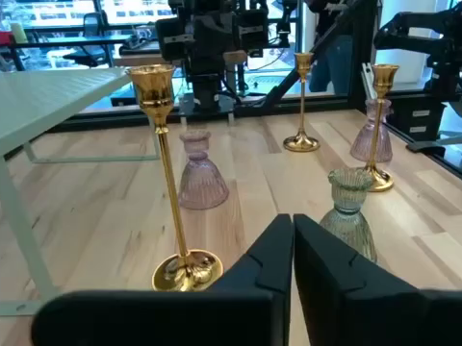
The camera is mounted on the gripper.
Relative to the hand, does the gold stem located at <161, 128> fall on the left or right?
left
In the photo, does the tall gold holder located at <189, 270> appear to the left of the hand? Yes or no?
yes
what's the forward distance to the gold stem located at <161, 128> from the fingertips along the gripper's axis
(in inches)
around 5.3in
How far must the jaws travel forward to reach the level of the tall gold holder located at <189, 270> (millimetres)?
around 143mm
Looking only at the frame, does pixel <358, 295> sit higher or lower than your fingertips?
lower
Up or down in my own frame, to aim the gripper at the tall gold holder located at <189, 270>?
down
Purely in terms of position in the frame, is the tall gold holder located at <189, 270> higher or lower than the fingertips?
lower
